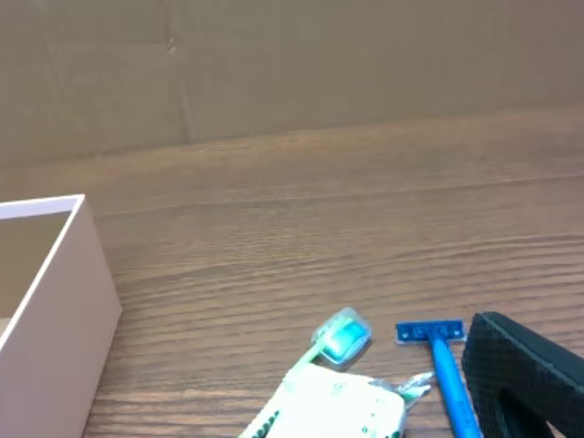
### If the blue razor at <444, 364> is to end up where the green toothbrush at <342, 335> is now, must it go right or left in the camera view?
left

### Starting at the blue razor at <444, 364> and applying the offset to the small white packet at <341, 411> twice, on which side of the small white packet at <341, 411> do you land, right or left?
left

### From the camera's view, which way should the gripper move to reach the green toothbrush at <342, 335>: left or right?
right

